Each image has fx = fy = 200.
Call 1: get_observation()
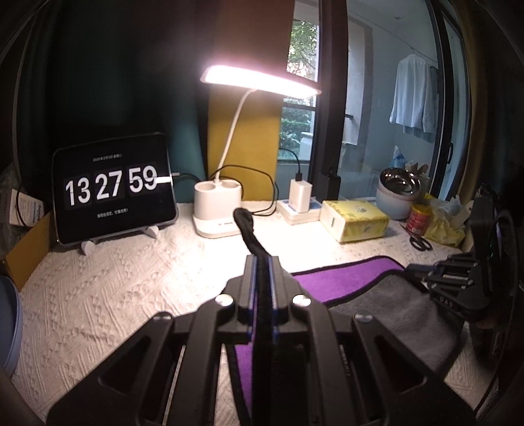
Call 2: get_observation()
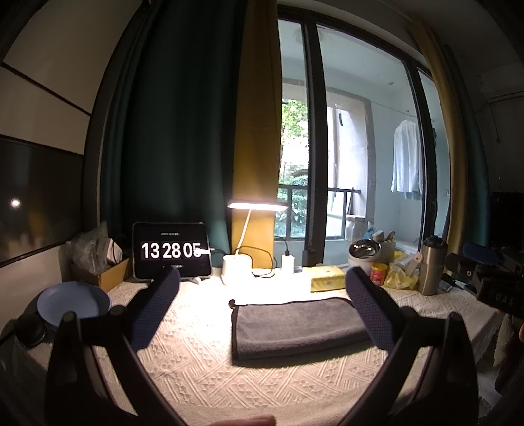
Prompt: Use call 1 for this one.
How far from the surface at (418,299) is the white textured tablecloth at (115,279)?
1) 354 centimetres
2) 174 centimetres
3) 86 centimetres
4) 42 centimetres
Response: 4)

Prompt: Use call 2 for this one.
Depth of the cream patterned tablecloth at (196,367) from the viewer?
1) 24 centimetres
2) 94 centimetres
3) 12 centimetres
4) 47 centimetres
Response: 1)

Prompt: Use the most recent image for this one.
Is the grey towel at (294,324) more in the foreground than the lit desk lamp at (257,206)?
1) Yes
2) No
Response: 1)

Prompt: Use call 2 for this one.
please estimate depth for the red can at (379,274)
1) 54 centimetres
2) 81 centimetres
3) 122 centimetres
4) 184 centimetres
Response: 1)

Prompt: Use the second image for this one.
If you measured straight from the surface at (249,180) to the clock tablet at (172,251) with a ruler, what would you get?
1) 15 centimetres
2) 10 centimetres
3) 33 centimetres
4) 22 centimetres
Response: 3)

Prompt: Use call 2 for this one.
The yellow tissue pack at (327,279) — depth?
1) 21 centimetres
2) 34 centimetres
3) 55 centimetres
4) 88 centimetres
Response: 3)

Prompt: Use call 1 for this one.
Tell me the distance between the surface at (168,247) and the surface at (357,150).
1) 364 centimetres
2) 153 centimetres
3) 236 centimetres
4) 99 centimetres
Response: 3)

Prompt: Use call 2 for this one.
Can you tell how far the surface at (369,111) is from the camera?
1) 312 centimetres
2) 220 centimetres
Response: 2)

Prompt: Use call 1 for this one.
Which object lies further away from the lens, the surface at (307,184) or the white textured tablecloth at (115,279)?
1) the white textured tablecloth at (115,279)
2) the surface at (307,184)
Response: 2)

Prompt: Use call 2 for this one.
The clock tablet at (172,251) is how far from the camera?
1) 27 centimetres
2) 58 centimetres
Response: 2)

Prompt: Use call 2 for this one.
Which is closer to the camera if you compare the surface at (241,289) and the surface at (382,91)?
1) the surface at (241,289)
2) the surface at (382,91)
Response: 1)

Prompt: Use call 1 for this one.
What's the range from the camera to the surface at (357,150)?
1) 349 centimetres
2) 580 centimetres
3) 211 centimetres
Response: 3)

